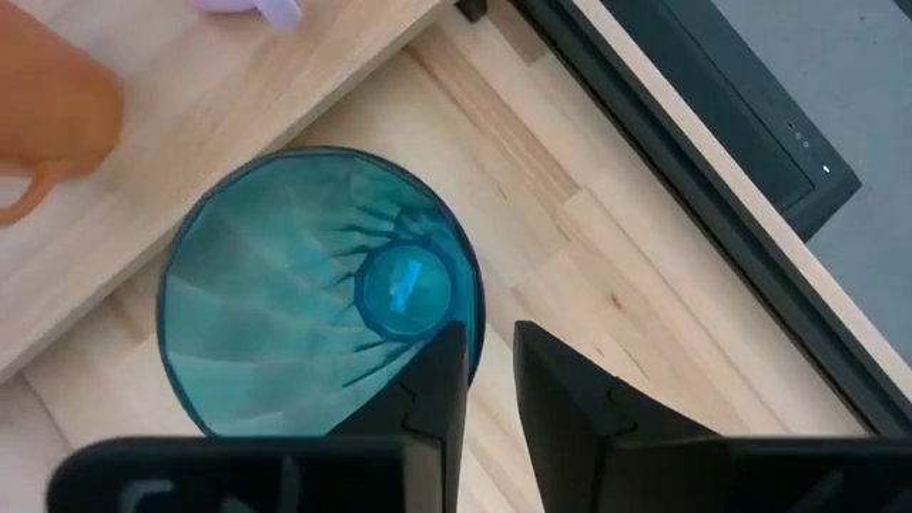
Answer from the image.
Query: How far in front of the tool tip does the handle at (46, 171) sit along the gripper's pointing direction, ignoring sideways offset in centimetres? Number only.
Result: 12.1
Query: Measure the gap from the fingertips to the orange mug at (61, 97). In centimetres, please. Number only.
Result: 23.2
Query: The handle at (46, 171), left of the hand or right of it?
Result: left
